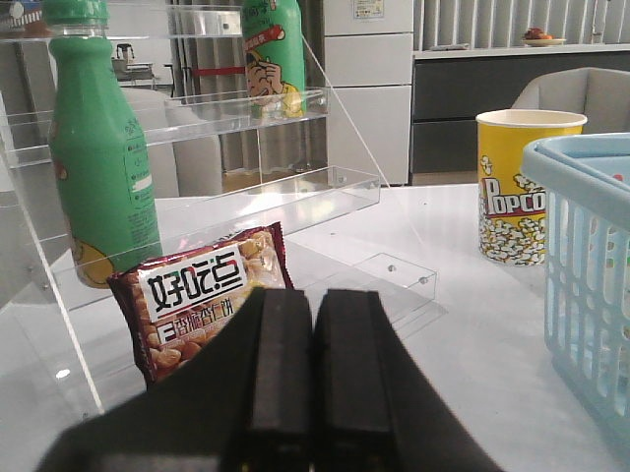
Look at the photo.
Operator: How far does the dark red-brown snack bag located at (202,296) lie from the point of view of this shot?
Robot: approximately 14.1 in
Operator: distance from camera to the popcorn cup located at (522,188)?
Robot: approximately 21.9 in
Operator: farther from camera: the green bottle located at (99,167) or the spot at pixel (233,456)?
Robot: the green bottle located at (99,167)
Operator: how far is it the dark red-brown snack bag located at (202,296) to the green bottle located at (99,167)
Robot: approximately 4.6 in
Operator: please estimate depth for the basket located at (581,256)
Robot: approximately 13.5 in
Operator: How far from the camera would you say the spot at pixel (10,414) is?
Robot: approximately 15.3 in
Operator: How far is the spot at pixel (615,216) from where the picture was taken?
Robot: approximately 10.5 in
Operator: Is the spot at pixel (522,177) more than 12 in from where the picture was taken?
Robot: yes
